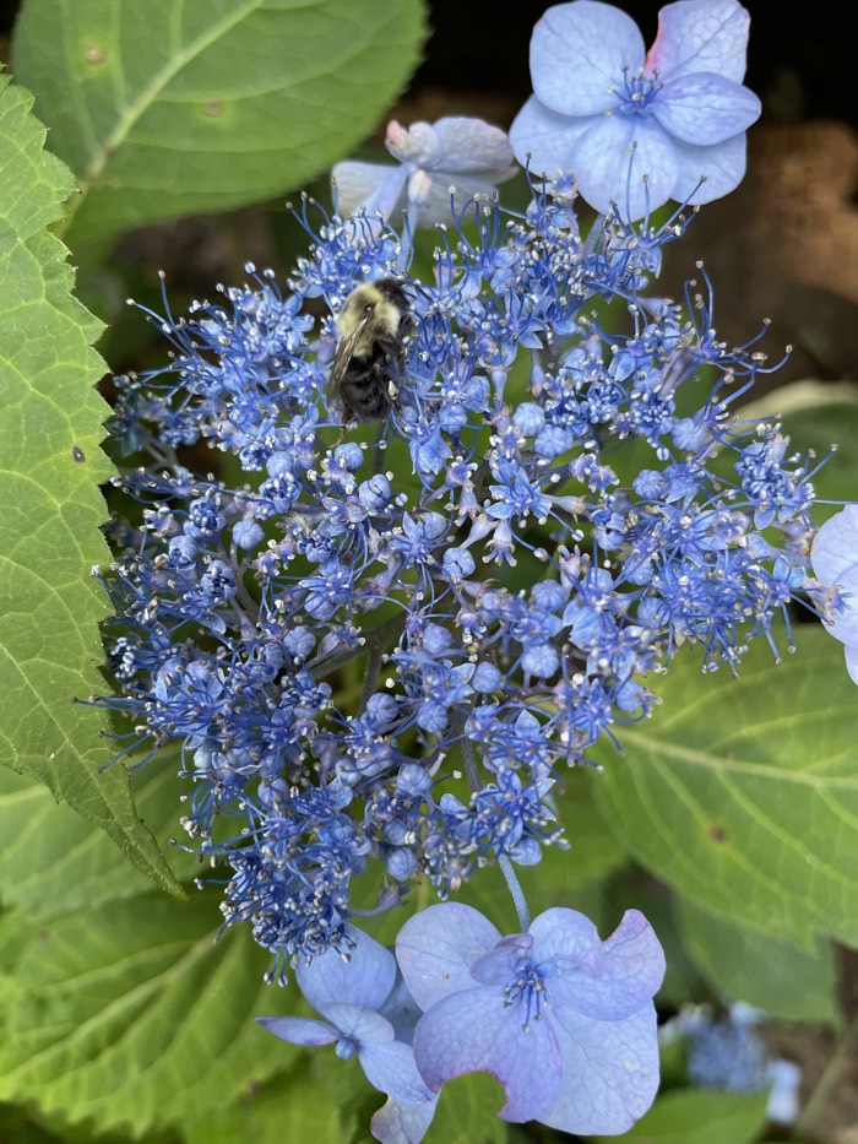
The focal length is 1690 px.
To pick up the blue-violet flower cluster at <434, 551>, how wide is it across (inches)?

~3 in

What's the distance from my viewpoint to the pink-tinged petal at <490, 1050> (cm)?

~17 cm

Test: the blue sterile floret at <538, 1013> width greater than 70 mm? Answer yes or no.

no

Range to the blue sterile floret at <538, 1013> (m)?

~0.17 m

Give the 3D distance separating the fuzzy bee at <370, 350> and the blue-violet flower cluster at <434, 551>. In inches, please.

~1 in

